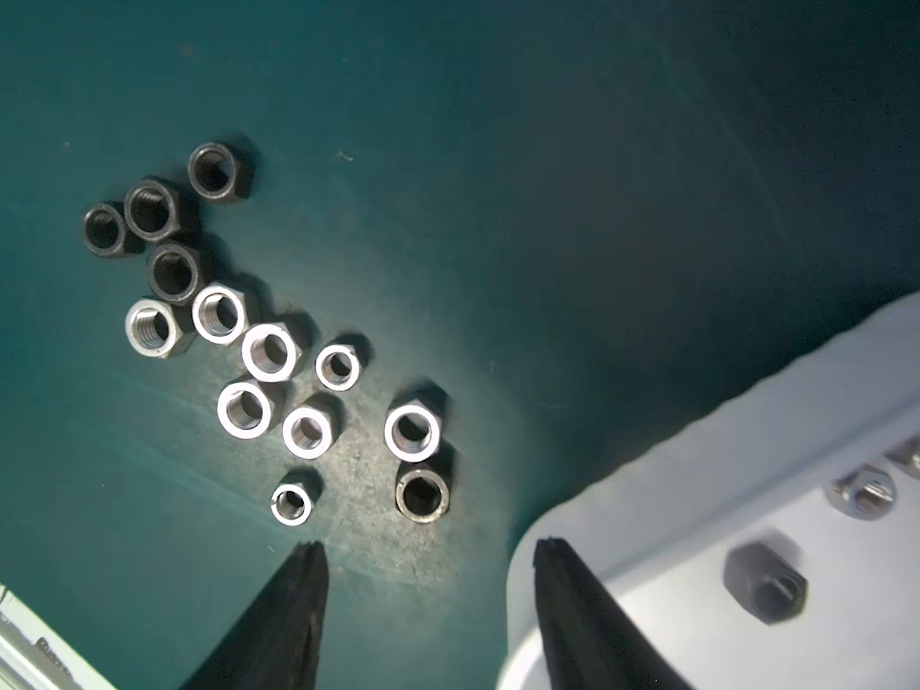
**Question:** If the gripper moves left in the camera's view, relative to the small dark nut at column 106, row 236 is it heading toward it or away from it?
**Answer:** toward it

**Question:** Should a rope on the black nut at column 765, row 582 be pulled leftwards to centre it in the frame?
**Answer:** yes

**Question:** Would a robot that believes the small dark nut at column 106, row 236 is further left than the black nut at column 765, row 582 in this view be mistaken?
**Answer:** no

